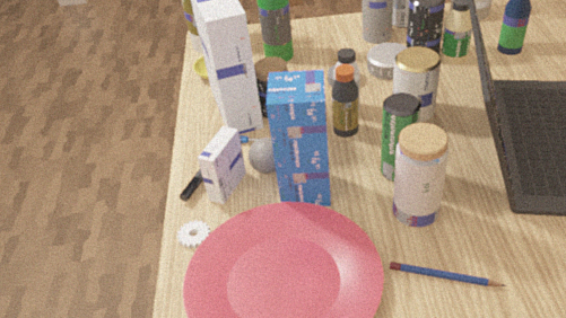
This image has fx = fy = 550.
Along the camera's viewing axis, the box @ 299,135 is seventy-one centimetres out.
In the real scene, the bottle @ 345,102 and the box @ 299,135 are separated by eighteen centimetres, point to point.
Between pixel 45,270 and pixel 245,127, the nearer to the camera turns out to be pixel 245,127.
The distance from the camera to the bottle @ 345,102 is eighty-seven centimetres.
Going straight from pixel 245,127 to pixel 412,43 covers thirty-seven centimetres.
